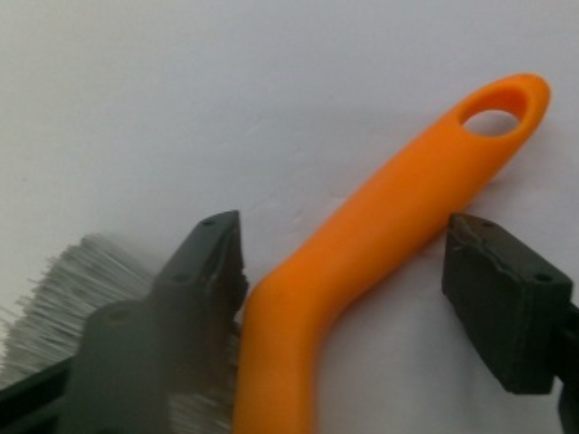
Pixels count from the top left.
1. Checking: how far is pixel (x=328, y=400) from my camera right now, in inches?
Somewhere near 3.7 in.
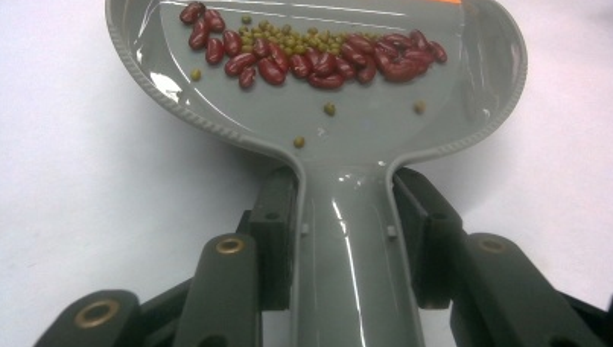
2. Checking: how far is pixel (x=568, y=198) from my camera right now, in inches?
Somewhere near 6.2 in.
